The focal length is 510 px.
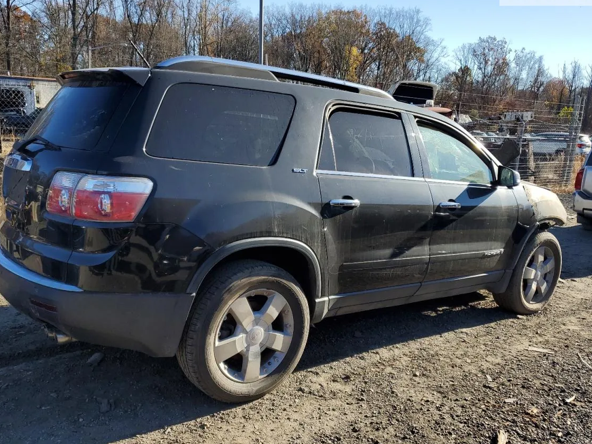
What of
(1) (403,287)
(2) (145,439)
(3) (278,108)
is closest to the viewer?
(2) (145,439)

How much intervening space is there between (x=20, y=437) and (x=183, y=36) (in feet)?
170

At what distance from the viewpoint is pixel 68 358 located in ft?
11.4

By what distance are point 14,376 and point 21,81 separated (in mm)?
24005

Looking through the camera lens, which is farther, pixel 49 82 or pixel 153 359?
pixel 49 82

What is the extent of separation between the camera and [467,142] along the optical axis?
4.42 meters

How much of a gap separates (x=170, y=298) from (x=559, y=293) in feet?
15.3

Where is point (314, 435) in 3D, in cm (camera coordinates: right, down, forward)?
(10, 117, 281)

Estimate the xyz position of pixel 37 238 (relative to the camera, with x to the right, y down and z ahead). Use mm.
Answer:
(-1412, 93, 2773)

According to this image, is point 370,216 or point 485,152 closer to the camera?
point 370,216

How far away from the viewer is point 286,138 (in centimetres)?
317

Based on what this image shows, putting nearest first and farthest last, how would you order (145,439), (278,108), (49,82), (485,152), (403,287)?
(145,439) < (278,108) < (403,287) < (485,152) < (49,82)

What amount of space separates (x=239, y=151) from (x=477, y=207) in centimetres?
218

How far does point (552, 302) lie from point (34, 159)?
16.3 ft

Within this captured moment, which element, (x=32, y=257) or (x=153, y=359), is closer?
(x=32, y=257)

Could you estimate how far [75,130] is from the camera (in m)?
2.88

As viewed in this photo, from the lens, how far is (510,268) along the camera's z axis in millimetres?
4634

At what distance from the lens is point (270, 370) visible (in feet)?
10.3

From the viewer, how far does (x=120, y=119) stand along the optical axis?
273cm

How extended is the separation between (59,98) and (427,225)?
2658 mm

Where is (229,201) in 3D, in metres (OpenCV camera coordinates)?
(-0.36, -0.11, 2.80)

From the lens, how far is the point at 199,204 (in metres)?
2.71

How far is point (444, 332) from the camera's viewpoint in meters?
4.40
